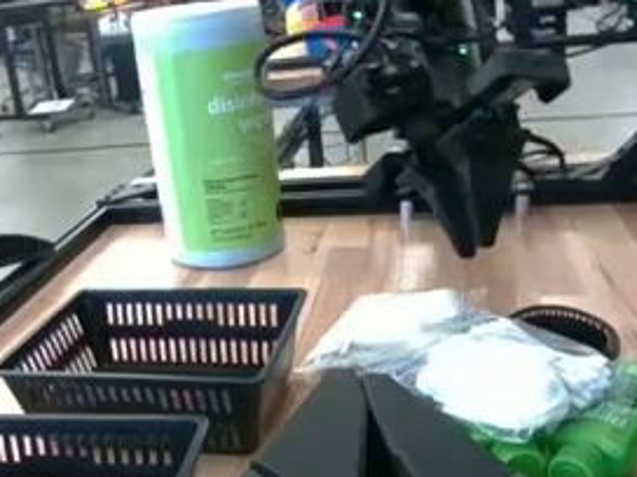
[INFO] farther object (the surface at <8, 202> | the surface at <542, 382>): surface at <8, 202>
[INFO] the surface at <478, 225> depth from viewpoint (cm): 51
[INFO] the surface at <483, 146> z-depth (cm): 51
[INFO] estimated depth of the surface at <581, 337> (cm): 47
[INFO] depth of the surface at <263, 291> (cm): 47
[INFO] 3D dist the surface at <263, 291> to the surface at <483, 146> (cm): 17
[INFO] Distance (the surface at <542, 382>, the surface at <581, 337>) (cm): 12
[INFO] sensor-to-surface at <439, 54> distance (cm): 51
